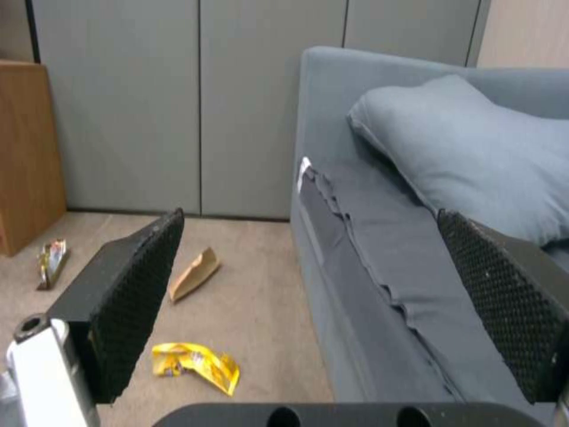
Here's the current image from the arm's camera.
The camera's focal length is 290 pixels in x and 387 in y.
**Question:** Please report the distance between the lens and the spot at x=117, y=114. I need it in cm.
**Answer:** Roughly 111.3 cm.

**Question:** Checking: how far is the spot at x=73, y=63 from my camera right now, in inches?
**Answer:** 40.7 in or so.

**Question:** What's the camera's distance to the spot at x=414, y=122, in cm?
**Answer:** 73.0 cm or so.

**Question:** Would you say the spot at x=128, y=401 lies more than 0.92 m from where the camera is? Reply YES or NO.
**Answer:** NO.

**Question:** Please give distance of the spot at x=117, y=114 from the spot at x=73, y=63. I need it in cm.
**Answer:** That's roughly 18.3 cm.

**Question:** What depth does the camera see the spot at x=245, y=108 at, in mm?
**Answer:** Somewhere near 1181 mm.

